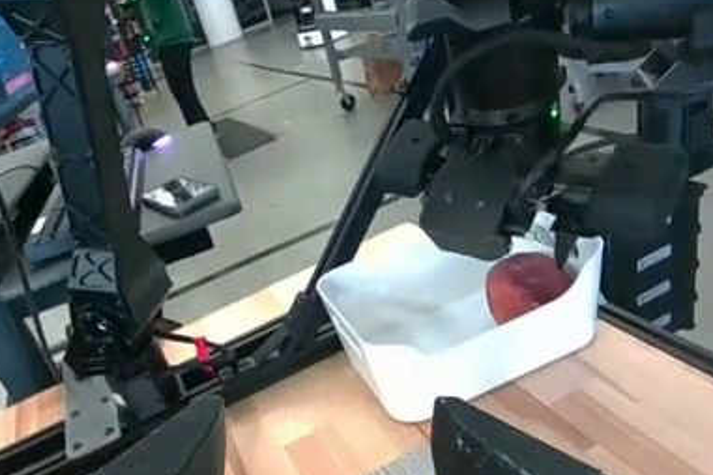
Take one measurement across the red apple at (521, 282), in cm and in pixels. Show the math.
Physical size ≈ 5.5 cm
Opposite edges: (489, 299), (556, 265)
Apparent size = √((556 - 489)² + (299 - 265)²) = 75 px
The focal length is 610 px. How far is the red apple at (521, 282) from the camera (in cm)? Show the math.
Distance = focal length × physical size / apparent size = 610 × 5.5 / 75 = 44.7 cm
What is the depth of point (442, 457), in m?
0.099
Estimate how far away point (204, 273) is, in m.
2.761
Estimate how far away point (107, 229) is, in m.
0.450
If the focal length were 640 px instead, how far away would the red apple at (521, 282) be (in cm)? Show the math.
Distance = focal length × physical size / apparent size = 640 × 5.5 / 75 = 46.9 cm
